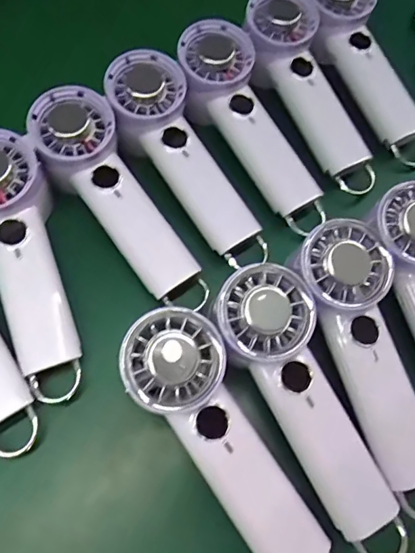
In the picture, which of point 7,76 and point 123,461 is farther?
point 7,76

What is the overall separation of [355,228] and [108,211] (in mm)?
177

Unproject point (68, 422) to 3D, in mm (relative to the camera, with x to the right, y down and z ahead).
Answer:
(-95, 100, 326)

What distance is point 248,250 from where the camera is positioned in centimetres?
36.4

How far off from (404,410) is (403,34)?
35.9 cm

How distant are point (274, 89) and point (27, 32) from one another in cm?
41.3

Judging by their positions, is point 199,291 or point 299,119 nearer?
point 199,291

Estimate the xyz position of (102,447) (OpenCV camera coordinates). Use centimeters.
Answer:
(-7.2, 11.7, 32.5)

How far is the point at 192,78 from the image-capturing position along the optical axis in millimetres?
374

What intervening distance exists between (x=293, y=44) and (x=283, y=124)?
7.6cm

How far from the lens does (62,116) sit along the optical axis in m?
0.348

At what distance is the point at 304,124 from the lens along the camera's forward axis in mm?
407

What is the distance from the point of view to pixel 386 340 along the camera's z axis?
0.314 m

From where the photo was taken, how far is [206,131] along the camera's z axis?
1.265 feet

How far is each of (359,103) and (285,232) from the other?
0.147 m

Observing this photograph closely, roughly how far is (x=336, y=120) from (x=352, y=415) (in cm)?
23.6

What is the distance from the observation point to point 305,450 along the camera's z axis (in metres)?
0.301

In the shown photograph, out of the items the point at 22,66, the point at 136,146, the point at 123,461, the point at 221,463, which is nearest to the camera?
the point at 221,463

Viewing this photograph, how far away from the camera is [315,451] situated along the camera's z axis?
0.300 m

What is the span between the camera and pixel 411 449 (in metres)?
0.307

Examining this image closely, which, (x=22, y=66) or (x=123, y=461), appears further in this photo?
(x=22, y=66)

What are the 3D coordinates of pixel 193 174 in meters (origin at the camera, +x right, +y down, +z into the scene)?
(-0.011, -0.080, 0.373)

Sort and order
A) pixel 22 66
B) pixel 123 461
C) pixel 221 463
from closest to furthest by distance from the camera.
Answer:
1. pixel 221 463
2. pixel 123 461
3. pixel 22 66
